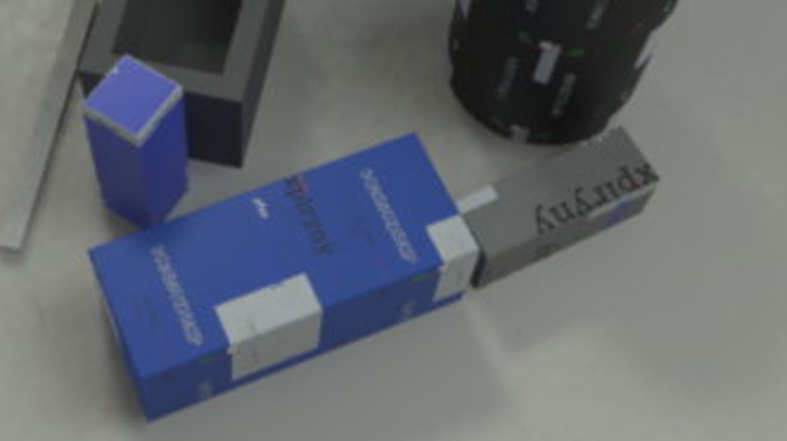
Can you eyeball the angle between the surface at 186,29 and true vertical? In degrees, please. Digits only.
90
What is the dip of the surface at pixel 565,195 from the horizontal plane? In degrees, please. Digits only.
0
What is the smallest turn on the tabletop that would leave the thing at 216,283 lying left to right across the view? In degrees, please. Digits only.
25
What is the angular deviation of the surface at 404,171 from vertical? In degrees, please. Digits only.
90
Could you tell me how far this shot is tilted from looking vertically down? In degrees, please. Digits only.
27
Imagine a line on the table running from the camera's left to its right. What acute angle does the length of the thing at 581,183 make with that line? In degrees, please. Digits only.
29
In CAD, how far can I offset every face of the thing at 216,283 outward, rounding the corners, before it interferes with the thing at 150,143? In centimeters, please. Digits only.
1.6
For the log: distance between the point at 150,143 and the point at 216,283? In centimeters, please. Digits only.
5.0
